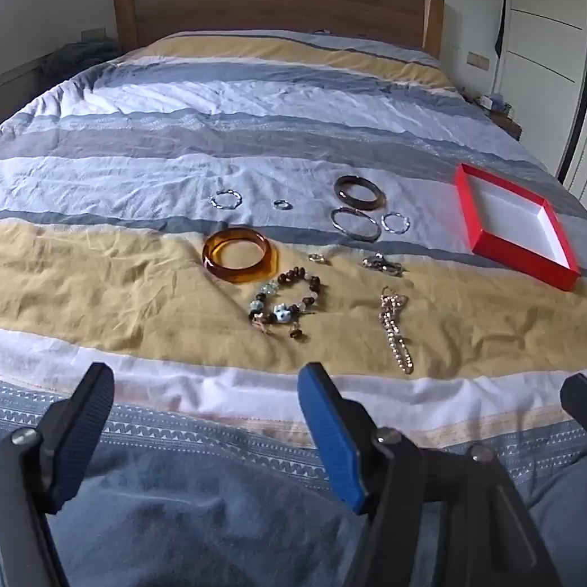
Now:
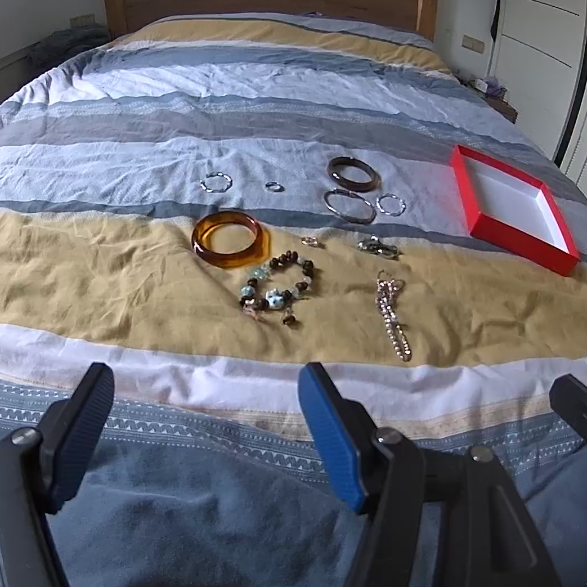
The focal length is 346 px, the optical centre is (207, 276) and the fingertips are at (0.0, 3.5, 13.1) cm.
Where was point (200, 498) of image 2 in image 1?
[208, 502]
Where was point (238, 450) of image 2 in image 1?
[246, 457]
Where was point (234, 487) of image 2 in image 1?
[241, 493]
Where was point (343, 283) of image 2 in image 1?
[348, 298]
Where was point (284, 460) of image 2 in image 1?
[290, 467]
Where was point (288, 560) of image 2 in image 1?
[293, 564]
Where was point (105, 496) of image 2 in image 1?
[115, 500]
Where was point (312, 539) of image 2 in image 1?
[315, 543]
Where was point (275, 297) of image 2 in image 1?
[283, 311]
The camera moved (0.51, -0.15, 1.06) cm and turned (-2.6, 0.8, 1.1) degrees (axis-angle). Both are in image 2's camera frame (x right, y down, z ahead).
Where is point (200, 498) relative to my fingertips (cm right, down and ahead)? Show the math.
In image 1: (208, 502)
Lens distortion: too large to triangulate
Depth by eye ≈ 17.0 cm
Right of the camera ≈ -0.4 cm
Down from the camera ≈ 12.8 cm
From the fingertips = (right, down, depth) - fingertips = (-0.4, 12.8, 17.0) - (0.0, 3.5, 13.1) = (-0.4, 9.3, 3.9) cm
Between the fingers? no
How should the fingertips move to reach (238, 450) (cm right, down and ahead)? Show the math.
In image 1: (246, 457)
Lens distortion: too large to triangulate
Depth by eye ≈ 20.3 cm
Right of the camera ≈ 2.1 cm
Down from the camera ≈ 11.2 cm
From the fingertips = (right, down, depth) - fingertips = (2.1, 11.2, 20.3) - (0.0, 3.5, 13.1) = (2.1, 7.7, 7.2) cm
Between the fingers? no
